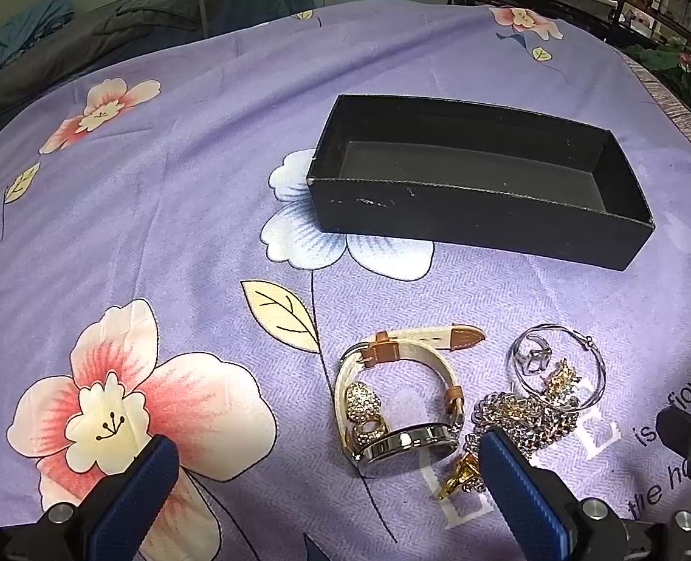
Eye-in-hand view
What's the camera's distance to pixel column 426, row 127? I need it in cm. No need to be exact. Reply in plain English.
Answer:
The camera is separated from pixel column 426, row 127 by 24cm.
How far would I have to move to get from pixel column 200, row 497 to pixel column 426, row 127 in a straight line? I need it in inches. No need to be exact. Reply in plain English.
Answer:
A straight line from pixel column 200, row 497 to pixel column 426, row 127 would be 10in long.
